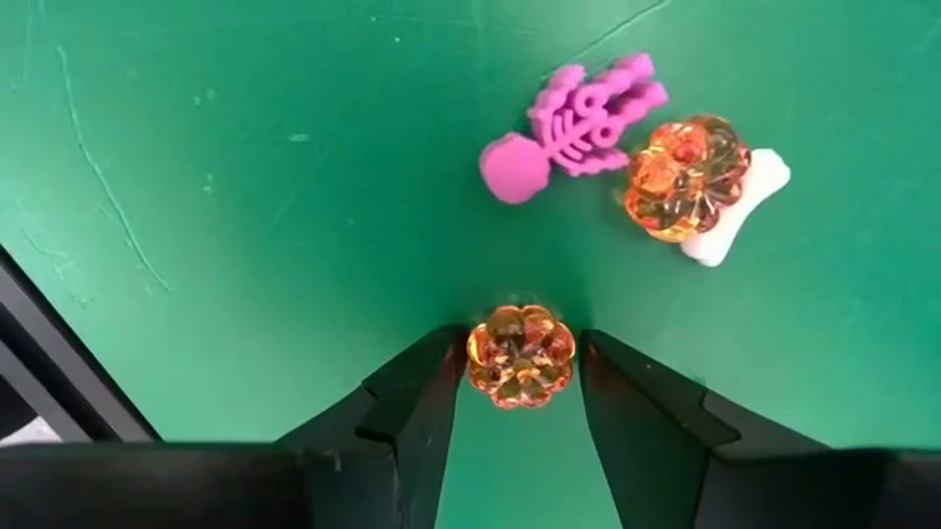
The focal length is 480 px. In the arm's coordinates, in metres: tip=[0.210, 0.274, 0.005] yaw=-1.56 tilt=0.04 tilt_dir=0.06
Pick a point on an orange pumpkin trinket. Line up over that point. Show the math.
Orange pumpkin trinket: at (518, 357)
Going straight down, the gripper lands at: (523, 345)
Error right in the image ≈ -0.003 m
Error up in the image ≈ 0.005 m (measured in the arm's xy plane; from this camera angle, the point appears below the landing spot)
Image right, in the arm's axes = (cos(yaw), sin(yaw)) = (cos(-1.56), sin(-1.56)) = (0.011, -1.000)
Image up, in the arm's axes = (-sin(yaw), cos(yaw)) = (1.000, 0.011)
Move = error right · image right + error up · image up = -0.003 · (0.011, -1.000) + 0.005 · (1.000, 0.011) = (0.005, 0.003) m
Target = tip + move = (0.210, 0.274) + (0.005, 0.003) = (0.215, 0.277) m
Distance to move = √(0.005² + 0.003²) = 0.006 m
Lined up before the move (within 0.02 m)? 0.006 < 0.02, so yes
